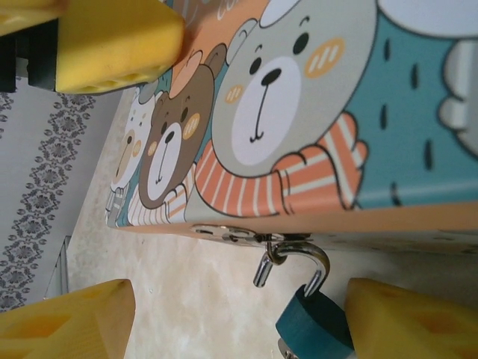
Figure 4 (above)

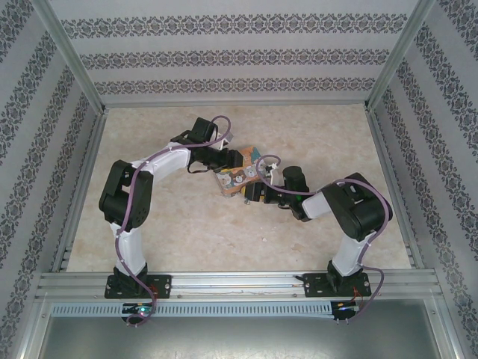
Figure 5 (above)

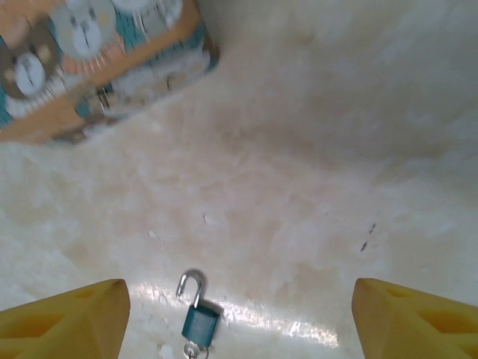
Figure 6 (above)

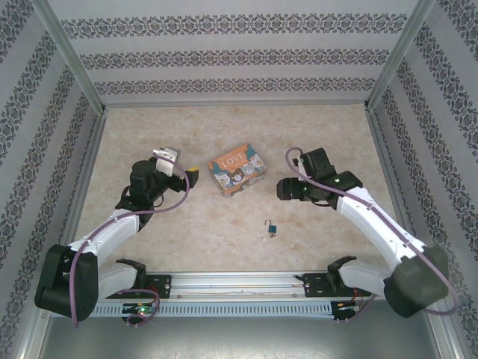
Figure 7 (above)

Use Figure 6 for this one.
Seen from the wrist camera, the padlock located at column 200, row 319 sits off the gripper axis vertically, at 0.12 metres down.
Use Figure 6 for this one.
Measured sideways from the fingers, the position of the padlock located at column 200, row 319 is 0.03 metres left.
